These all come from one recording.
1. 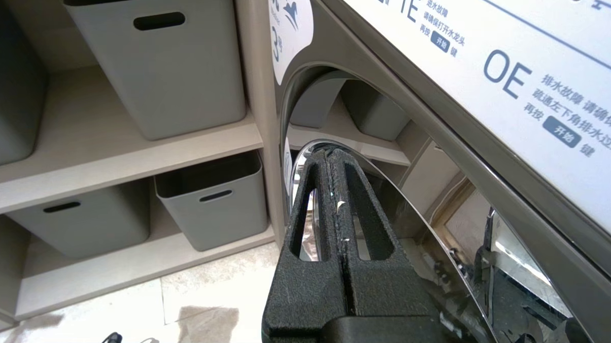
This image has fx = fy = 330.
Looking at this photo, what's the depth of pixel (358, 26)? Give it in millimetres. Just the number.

193

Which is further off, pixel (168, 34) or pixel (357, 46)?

pixel (168, 34)

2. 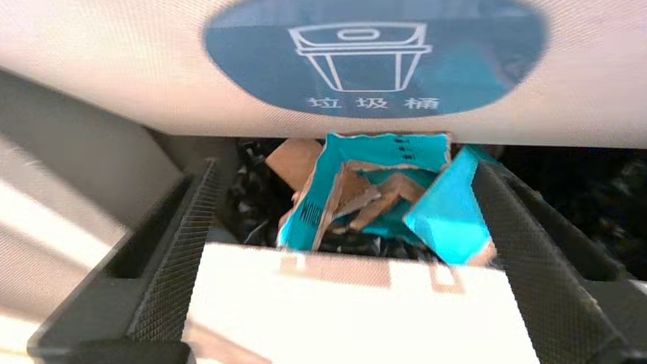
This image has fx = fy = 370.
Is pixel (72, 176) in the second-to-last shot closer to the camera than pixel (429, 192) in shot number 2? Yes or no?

No

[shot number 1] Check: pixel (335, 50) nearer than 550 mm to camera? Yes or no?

Yes

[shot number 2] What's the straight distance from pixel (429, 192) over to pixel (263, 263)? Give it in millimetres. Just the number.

105

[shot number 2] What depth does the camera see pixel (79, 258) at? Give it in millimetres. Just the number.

223

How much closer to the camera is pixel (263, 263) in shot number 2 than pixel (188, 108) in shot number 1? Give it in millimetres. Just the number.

469

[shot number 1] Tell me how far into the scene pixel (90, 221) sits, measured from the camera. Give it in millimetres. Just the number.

847

